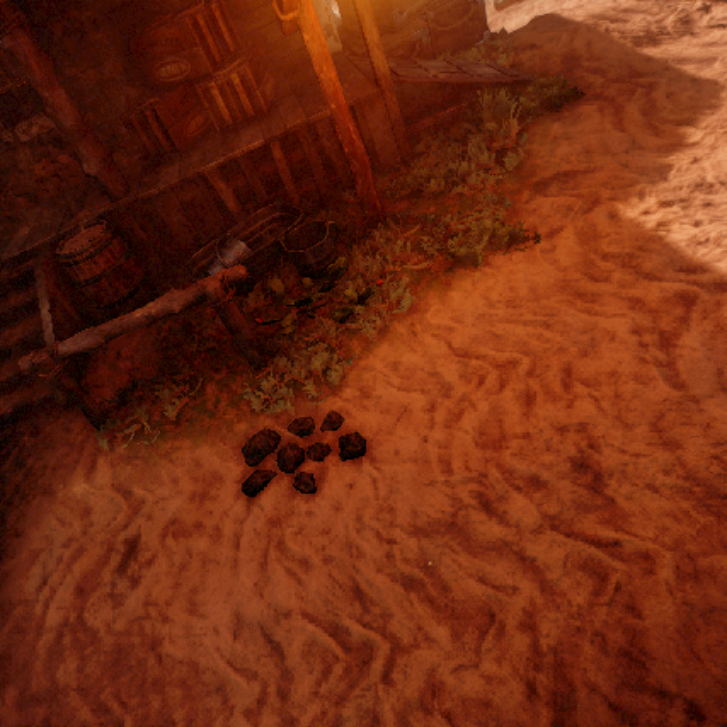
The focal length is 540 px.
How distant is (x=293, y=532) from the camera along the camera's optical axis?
3420 mm

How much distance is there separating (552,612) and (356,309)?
248cm

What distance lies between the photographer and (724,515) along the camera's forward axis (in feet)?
9.44

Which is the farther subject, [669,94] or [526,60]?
[526,60]

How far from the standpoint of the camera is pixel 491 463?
11.1 ft

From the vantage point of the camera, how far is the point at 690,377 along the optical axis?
339 centimetres

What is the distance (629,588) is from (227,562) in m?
2.15

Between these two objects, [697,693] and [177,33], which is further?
[177,33]

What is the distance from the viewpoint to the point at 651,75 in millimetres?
5857

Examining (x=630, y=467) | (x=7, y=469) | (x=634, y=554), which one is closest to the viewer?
(x=634, y=554)

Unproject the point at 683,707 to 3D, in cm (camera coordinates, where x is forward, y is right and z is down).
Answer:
(244, 122, 133)

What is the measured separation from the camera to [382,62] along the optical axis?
17.5ft

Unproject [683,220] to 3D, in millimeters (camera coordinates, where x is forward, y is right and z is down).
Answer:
(4283, 2321, -1076)

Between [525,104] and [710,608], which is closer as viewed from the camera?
[710,608]

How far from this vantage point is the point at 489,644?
2.75m

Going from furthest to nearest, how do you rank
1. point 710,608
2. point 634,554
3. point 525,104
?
point 525,104 → point 634,554 → point 710,608

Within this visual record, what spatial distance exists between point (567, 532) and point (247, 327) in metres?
2.57

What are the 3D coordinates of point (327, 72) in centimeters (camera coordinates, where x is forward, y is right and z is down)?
(431, -31, -241)

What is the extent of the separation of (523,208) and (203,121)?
12.7 feet

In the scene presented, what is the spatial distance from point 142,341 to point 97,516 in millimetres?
2008

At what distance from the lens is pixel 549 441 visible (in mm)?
3369

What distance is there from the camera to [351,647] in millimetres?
2898

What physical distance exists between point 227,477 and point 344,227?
289 cm
